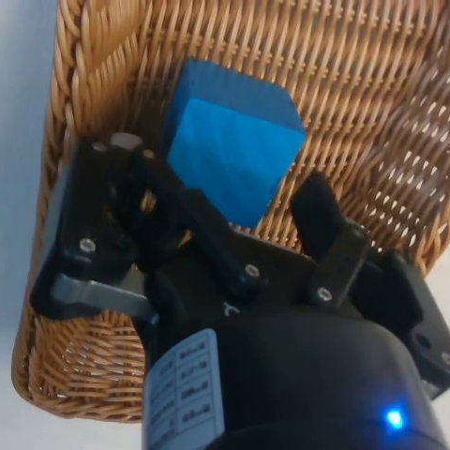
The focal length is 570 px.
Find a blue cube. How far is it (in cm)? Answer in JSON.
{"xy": [232, 141], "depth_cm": 22.6}
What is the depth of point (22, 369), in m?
0.310
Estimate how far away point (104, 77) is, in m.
0.235
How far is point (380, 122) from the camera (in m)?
0.280
